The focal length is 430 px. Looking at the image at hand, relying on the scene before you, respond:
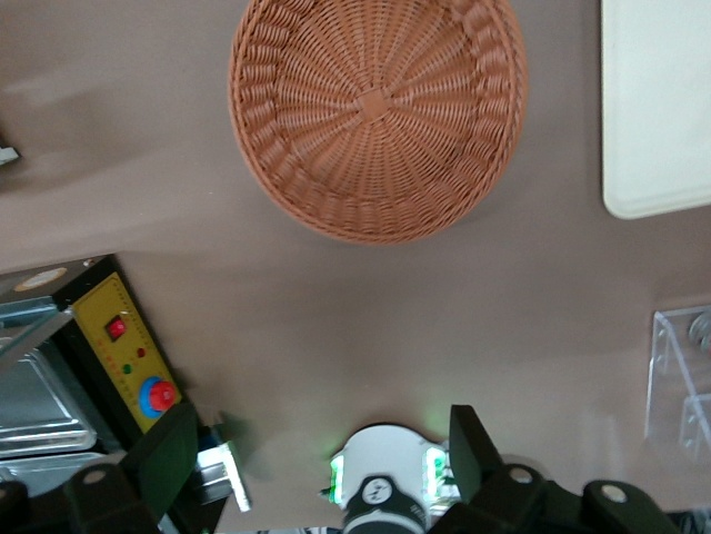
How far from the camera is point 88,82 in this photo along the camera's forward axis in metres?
0.492

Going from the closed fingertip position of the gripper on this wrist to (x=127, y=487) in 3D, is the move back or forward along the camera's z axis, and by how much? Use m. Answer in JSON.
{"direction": "back", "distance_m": 0.062}

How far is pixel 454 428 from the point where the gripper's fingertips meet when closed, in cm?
5.0

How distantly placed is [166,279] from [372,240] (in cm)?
31.3

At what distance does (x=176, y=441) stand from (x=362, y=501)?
52.0cm

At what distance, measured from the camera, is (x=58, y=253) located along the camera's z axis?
23.70 inches

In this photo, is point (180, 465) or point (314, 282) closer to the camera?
point (180, 465)

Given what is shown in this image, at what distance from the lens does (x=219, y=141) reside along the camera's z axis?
509 millimetres

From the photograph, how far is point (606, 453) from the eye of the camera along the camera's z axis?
680 millimetres

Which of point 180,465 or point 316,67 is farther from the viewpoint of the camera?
point 316,67

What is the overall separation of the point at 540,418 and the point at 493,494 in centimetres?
64.0

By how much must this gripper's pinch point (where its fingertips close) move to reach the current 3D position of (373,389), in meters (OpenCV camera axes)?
(0.036, 0.128, 0.500)

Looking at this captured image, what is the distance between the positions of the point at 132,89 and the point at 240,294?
0.925ft

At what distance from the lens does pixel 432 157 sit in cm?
48.1

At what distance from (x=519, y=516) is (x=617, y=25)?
49.2cm

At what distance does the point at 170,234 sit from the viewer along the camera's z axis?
57.2 centimetres

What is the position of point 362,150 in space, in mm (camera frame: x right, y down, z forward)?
(5, -137, 485)

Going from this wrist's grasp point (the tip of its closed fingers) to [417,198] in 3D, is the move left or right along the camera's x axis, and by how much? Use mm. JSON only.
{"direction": "right", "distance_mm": 80}

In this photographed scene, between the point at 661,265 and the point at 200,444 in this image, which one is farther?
the point at 200,444

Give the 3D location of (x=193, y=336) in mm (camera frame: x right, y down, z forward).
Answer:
(-248, 96, 648)

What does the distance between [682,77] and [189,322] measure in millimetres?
669

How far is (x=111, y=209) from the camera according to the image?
56.4 cm

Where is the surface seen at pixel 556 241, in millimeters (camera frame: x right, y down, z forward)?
(242, -38, 526)

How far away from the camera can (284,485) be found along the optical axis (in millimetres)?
791

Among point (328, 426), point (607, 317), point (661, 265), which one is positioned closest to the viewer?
point (661, 265)

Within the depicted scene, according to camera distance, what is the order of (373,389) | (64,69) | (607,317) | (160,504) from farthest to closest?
(373,389) > (607,317) > (64,69) > (160,504)

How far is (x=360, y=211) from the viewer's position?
19.92 inches
